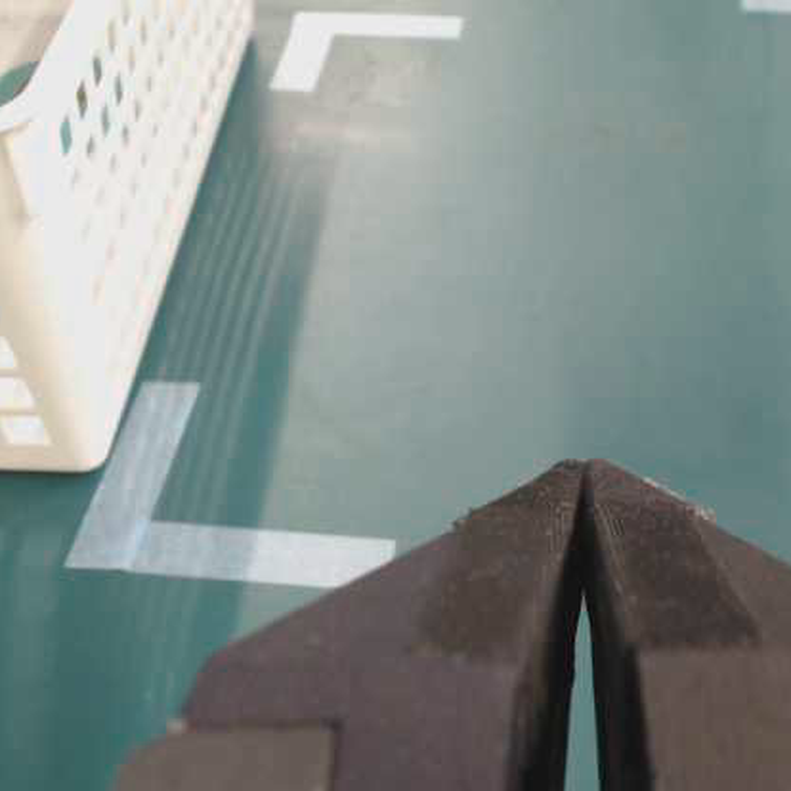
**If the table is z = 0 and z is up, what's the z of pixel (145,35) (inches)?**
3.1 inches.

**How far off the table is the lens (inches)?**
10.2 inches.

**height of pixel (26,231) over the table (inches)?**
3.5 inches.

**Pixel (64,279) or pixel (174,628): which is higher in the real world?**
Pixel (64,279).

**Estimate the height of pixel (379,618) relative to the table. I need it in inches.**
7.7 inches.

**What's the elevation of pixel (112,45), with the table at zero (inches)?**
3.6 inches.

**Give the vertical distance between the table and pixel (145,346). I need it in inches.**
0.0 inches.

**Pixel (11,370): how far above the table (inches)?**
1.8 inches.

